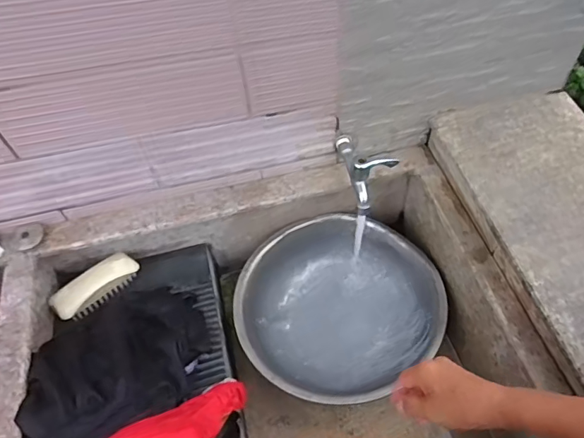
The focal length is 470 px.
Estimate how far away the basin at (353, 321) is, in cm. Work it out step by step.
Opposite edges: (233, 309), (448, 309)
Actual span: about 36.2 cm
Span in pixels = 448 - 233 = 215 px
Distance = focal length * actual span / span in pixels = 470 * 36.2 / 215 = 79.1 cm
